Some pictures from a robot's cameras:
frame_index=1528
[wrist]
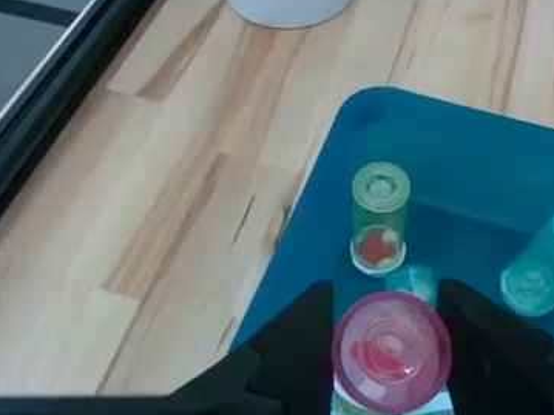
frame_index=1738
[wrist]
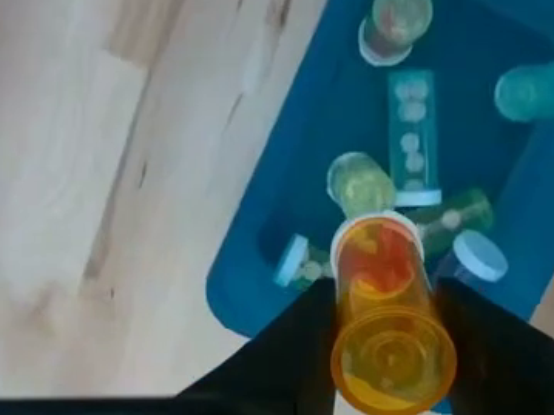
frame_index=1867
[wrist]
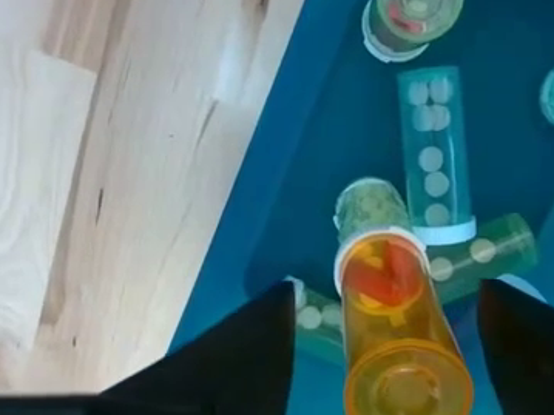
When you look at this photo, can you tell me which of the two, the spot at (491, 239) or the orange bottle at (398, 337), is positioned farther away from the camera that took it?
The spot at (491, 239)
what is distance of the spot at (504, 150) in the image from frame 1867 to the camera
Approximately 19.0 cm
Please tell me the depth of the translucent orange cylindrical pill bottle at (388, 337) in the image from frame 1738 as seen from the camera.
Approximately 8.4 cm
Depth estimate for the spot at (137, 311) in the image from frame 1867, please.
Approximately 22.6 cm
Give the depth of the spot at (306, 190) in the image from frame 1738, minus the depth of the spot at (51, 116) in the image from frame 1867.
4.5 cm
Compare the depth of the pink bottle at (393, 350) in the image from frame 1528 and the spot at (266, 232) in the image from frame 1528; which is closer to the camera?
The pink bottle at (393, 350) in the image from frame 1528
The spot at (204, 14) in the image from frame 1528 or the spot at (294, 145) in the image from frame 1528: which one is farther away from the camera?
The spot at (204, 14) in the image from frame 1528
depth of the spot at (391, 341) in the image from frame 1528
Approximately 9.1 cm
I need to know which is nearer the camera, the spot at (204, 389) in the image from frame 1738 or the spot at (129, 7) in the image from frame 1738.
The spot at (204, 389) in the image from frame 1738
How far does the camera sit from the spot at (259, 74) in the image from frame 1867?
Approximately 19.6 cm
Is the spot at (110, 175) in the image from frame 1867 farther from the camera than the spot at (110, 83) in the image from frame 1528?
No
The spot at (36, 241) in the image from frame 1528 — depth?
Approximately 27.6 cm
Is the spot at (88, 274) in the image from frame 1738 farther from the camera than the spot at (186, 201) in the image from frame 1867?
Yes
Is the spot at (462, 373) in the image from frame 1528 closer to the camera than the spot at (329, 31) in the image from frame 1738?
Yes
